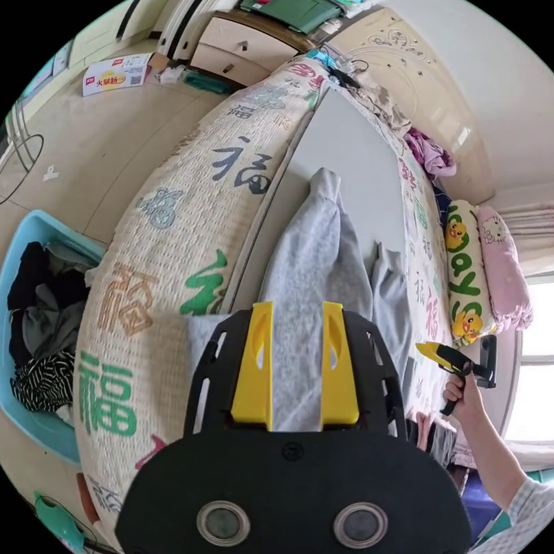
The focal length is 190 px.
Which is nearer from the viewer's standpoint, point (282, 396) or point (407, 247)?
point (282, 396)

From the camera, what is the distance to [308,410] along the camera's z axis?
0.26 m

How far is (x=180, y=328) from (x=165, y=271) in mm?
74

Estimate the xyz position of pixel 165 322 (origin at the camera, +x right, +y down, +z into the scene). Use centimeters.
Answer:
(-13.9, 5.2, 21.3)

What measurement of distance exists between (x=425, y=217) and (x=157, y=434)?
1.28m

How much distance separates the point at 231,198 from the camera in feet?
0.95

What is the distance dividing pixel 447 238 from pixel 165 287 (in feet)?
5.22

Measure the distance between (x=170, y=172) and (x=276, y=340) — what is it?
0.991 feet

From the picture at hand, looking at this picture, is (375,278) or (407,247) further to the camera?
(407,247)

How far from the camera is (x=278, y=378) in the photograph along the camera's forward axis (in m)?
0.25

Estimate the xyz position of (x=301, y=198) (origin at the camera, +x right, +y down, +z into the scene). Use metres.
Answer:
(0.041, -0.141, 0.333)

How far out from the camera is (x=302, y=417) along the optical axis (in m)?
0.25

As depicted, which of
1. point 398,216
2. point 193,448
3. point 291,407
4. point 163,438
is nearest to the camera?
point 193,448

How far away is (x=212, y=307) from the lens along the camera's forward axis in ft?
0.80

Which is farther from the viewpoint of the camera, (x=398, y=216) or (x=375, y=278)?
(x=398, y=216)

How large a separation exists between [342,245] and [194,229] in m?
0.25

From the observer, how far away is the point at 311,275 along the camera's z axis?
311 mm

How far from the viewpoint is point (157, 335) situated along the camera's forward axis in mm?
205

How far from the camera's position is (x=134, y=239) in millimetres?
219

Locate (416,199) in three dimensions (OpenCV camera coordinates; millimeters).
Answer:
(705, -424, 792)

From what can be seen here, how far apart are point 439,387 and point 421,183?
1.25 metres

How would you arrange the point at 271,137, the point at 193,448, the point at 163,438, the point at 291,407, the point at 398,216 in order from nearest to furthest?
the point at 193,448 < the point at 163,438 < the point at 291,407 < the point at 271,137 < the point at 398,216

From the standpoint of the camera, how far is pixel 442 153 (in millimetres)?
967
